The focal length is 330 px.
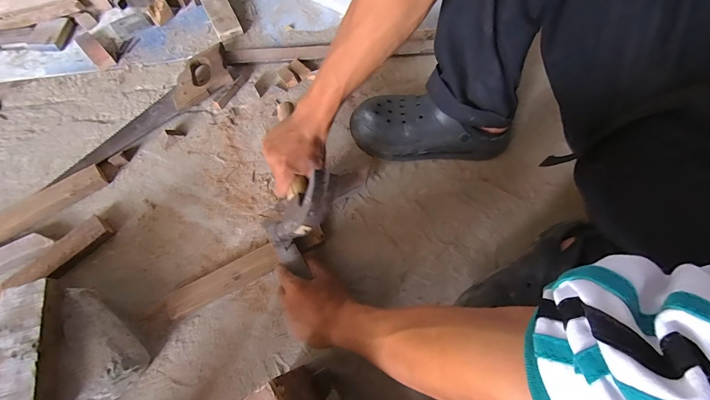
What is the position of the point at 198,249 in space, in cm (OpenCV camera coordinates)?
(-24.7, 7.8, 51.5)

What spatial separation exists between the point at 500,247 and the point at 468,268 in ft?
0.21

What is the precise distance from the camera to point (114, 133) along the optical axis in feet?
1.93

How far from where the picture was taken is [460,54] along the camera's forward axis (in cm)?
46.0

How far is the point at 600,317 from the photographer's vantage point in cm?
13.7

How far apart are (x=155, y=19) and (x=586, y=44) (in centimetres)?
76.7

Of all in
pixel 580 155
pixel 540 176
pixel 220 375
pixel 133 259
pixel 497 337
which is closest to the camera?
pixel 497 337

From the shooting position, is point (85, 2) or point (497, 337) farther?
point (85, 2)

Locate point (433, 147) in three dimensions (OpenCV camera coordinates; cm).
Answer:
(12.9, -8.6, 53.4)

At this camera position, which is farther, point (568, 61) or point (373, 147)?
point (373, 147)

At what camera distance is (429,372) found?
0.22m

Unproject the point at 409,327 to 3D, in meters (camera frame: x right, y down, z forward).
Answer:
(0.043, 0.101, 0.258)

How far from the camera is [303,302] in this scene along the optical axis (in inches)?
16.04

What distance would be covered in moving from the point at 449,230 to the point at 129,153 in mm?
566

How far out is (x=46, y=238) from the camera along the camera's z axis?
49.5 cm

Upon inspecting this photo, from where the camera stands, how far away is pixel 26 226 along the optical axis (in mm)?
511

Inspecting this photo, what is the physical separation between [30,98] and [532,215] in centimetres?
94.5

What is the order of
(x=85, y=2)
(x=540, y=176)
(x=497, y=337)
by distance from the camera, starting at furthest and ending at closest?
1. (x=85, y=2)
2. (x=540, y=176)
3. (x=497, y=337)

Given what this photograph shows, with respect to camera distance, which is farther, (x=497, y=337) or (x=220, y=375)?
(x=220, y=375)

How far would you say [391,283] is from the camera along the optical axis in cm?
49.6

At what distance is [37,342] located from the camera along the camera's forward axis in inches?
14.54

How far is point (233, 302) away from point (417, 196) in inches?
13.08

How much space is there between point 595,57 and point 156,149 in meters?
0.66
